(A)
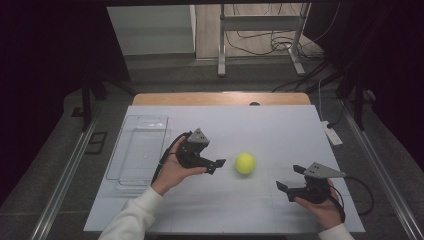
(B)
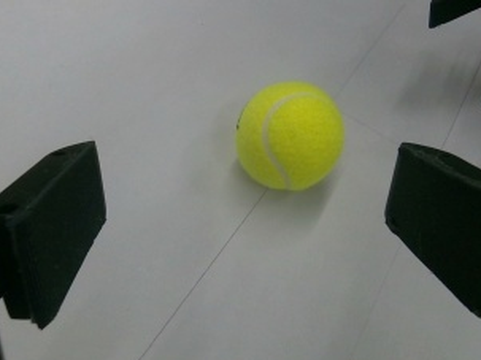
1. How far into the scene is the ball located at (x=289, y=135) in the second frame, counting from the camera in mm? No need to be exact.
185
